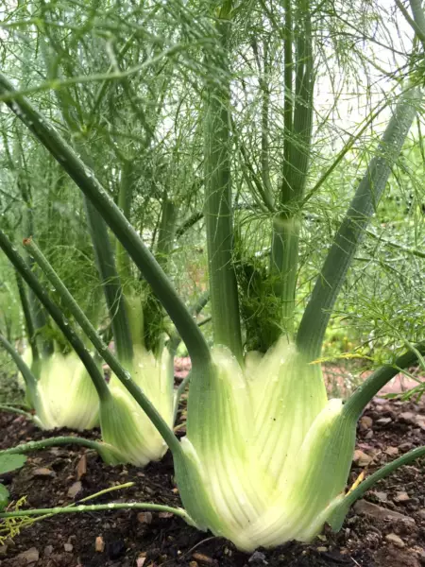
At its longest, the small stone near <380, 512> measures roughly 3.6 cm.
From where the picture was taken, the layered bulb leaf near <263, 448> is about 46.7 cm away.
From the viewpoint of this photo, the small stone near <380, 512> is 48.5 cm away.
